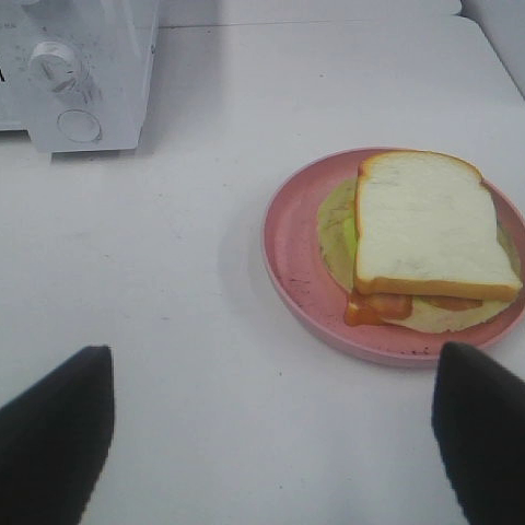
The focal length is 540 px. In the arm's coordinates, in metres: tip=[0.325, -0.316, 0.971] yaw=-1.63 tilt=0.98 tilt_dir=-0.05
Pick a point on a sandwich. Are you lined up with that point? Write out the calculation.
Sandwich: pixel (422, 234)
Spot straight below the gripper: below the picture
Offset right in the picture: about 0.112 m
Offset up in the picture: about 0.186 m
Picture right, in the arm's axes = (cos(yaw), sin(yaw)) = (cos(-1.63), sin(-1.63)) = (-0.059, -0.998)
Picture up, in the arm's axes = (-sin(yaw), cos(yaw)) = (0.998, -0.059)
Move = offset right * picture right + offset up * picture up = 0.112 * (-0.059, -0.998) + 0.186 * (0.998, -0.059) = (0.179, -0.123) m
Goal = tip + move = (0.325, -0.316) + (0.179, -0.123) = (0.504, -0.439) m
Distance to move = sqrt(0.179^2 + (-0.123)^2) = 0.217 m
Lined up (within 0.02 m)? 0.217 >= 0.02, so no
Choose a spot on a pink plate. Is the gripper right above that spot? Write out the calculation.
Pink plate: pixel (291, 257)
Spot straight below the gripper: below the picture
Offset right in the picture: about 0.020 m
Offset up in the picture: about 0.200 m
Picture right, in the arm's axes = (cos(yaw), sin(yaw)) = (cos(-1.63), sin(-1.63)) = (-0.059, -0.998)
Picture up, in the arm's axes = (-sin(yaw), cos(yaw)) = (0.998, -0.059)
Move = offset right * picture right + offset up * picture up = 0.020 * (-0.059, -0.998) + 0.200 * (0.998, -0.059) = (0.198, -0.032) m
Goal = tip + move = (0.325, -0.316) + (0.198, -0.032) = (0.523, -0.348) m
Distance to move = sqrt(0.198^2 + (-0.032)^2) = 0.201 m
Lined up (within 0.02 m)? 0.201 >= 0.02, so no
